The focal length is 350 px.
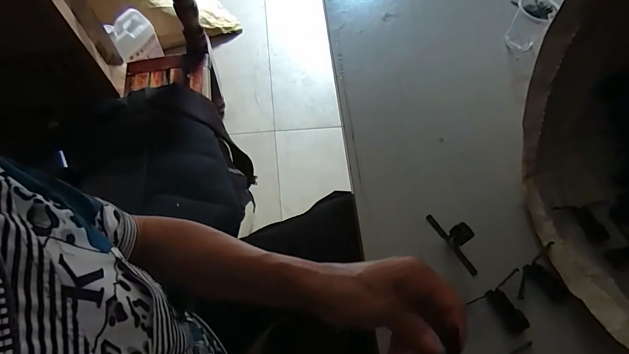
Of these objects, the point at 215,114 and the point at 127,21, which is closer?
the point at 215,114

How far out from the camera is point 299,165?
109.2 cm

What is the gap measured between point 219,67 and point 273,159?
18.59 inches

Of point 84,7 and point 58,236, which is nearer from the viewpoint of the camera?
point 58,236

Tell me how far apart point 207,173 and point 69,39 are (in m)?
0.373

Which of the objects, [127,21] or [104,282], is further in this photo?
[127,21]

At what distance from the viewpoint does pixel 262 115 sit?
4.057 feet

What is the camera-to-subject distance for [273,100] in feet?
4.175

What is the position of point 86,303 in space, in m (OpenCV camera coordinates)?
(-0.127, 0.071, 0.194)

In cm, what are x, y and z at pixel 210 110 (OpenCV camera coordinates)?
(-24.6, -15.7, 82.2)

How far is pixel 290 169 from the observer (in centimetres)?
109.2

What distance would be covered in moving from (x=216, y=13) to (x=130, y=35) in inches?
18.88

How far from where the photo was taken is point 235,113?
1230 mm

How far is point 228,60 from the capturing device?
1350 millimetres

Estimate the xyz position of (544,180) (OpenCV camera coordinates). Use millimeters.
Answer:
(298, 4, 449)

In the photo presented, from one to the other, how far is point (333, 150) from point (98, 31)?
68.4 cm

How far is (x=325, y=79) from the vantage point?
129.5cm

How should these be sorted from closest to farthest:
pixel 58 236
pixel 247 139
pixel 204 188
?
pixel 58 236 → pixel 204 188 → pixel 247 139

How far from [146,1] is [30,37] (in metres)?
0.717

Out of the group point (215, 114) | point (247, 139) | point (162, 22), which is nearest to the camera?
point (215, 114)

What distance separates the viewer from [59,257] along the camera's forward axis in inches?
7.67

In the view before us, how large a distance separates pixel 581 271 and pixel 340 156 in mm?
741

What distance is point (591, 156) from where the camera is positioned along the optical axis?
46.4 cm
